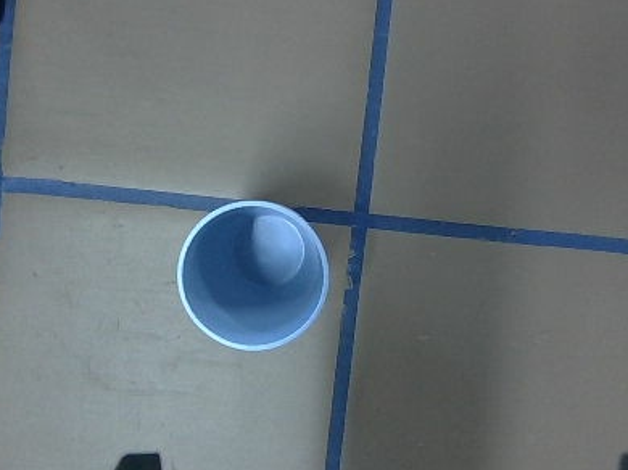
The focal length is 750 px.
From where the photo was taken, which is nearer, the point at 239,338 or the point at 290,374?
the point at 239,338

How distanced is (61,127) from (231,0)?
0.450ft

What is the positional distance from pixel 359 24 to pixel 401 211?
0.408 ft

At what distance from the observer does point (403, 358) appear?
499 millimetres

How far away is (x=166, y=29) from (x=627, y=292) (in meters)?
0.347

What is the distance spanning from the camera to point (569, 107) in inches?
18.93

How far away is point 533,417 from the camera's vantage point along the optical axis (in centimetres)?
50.2

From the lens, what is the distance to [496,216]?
489mm

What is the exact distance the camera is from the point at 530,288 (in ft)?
1.618

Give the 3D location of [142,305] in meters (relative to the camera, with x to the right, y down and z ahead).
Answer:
(-0.113, 0.046, 0.498)

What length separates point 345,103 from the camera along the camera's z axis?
482mm

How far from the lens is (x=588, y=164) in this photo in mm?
484

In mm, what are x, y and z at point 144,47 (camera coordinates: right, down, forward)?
(-110, -121, 480)

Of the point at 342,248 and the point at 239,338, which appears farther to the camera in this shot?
the point at 342,248

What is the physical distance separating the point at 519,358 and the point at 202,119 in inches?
10.30

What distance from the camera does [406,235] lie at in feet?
1.611

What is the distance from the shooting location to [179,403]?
504 mm

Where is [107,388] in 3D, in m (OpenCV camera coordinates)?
(-0.137, 0.102, 0.503)

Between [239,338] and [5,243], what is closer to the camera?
[239,338]

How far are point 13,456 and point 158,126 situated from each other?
241mm

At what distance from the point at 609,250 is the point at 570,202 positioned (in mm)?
41
